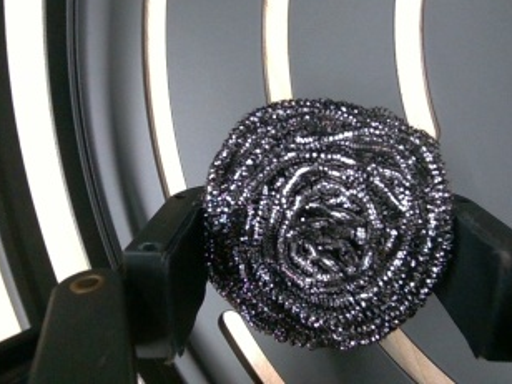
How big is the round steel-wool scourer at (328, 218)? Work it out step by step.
Physical size ≈ 4.7 cm
Opposite edges: (328, 100), (328, 346)
Size in the image = 346 - 100 = 246 px
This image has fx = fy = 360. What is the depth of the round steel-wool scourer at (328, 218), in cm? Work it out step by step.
Distance from the camera = focal length * physical size / size in the image = 360 * 4.7 / 246 = 6.9 cm
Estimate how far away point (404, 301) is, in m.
0.066
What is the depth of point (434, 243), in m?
0.064
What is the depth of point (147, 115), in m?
0.120
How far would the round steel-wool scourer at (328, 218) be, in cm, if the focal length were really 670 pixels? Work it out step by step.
Distance from the camera = focal length * physical size / size in the image = 670 * 4.7 / 246 = 12.8 cm
